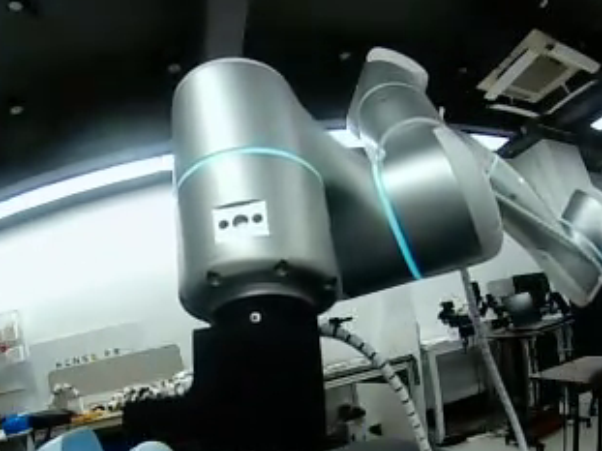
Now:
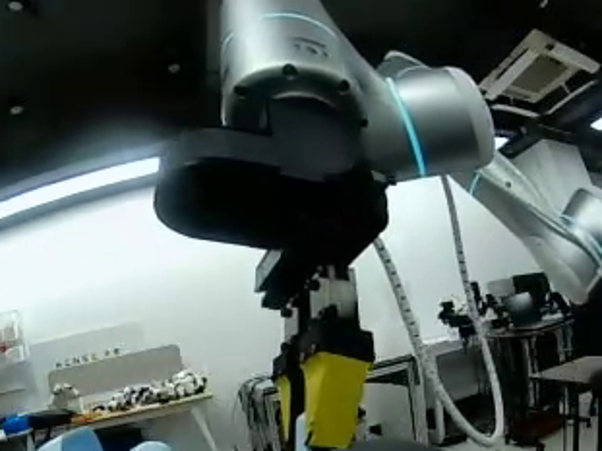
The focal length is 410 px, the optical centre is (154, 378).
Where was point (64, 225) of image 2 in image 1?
[64, 225]
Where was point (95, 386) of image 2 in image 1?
[96, 386]
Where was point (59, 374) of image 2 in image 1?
[59, 374]
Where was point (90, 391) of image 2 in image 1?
[90, 391]
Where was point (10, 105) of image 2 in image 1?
[10, 105]
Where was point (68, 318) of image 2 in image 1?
[68, 318]
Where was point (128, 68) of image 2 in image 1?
[128, 68]
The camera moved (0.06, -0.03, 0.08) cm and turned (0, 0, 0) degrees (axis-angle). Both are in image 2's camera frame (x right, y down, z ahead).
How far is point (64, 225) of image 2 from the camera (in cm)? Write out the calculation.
Same point in image 1: (64, 225)
Lens distortion: too large to triangulate
Depth by eye ≈ 326.8 cm
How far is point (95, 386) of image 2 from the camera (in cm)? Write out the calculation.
Same point in image 1: (96, 386)
Lens distortion: small
Corrected for the turn = (96, 386) rotated by (0, 0, 0) degrees = (96, 386)
Shift in x = 96 − 95 = 1 px, too small to triangulate
Depth by eye ≈ 313.8 cm
